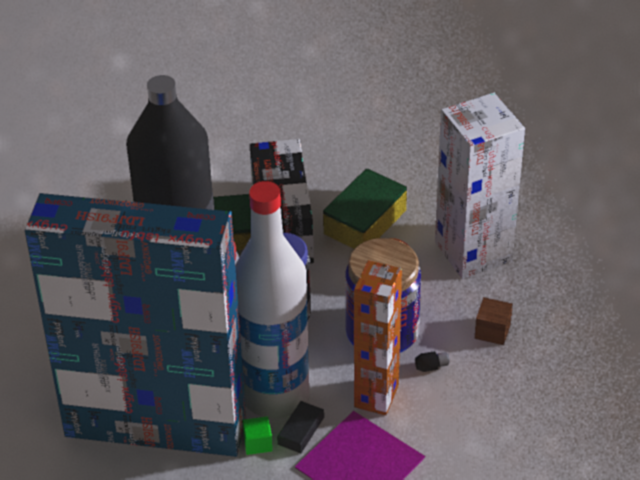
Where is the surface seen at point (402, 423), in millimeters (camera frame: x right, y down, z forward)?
(89, 199, 1805)

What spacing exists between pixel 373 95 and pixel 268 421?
1.925 ft

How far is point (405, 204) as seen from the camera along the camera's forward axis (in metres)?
2.030

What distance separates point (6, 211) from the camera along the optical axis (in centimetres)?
205.3

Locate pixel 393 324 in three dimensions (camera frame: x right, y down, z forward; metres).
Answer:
(0.076, 0.088, 1.736)

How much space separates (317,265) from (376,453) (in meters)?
0.291

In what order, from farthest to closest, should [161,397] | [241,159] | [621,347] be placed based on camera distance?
[241,159]
[621,347]
[161,397]

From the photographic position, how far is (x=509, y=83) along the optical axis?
221.4 centimetres

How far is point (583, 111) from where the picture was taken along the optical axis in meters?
2.171

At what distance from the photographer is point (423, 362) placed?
6.045ft

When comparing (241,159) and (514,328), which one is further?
(241,159)

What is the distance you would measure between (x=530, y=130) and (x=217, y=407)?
0.648 meters

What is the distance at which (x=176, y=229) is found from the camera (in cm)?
157.6

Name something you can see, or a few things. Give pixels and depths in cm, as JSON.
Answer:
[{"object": "cube", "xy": [257, 435], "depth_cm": 176.1}, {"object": "box", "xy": [478, 184], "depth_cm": 185.9}]

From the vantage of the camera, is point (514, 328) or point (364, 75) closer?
point (514, 328)

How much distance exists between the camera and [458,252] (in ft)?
6.371

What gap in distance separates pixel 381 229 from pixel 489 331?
20.7 cm

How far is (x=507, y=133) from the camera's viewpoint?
5.989ft
